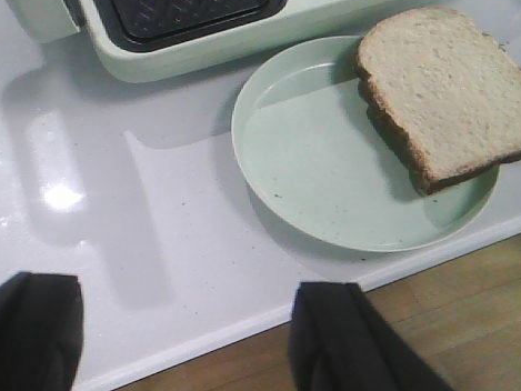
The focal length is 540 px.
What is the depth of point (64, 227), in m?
0.38
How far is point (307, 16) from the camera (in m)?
0.41
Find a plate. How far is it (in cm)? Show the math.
Location: (312, 159)
Edges: (258, 68), (440, 242)
Span in pixels = √((440 − 258)² + (242 − 68)²) = 252 px
True span ≈ 18.0 cm
Depth = focal length × true span ÷ span in pixels = 540 × 18.0 ÷ 252 = 38.6 cm
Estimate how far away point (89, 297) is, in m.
0.36
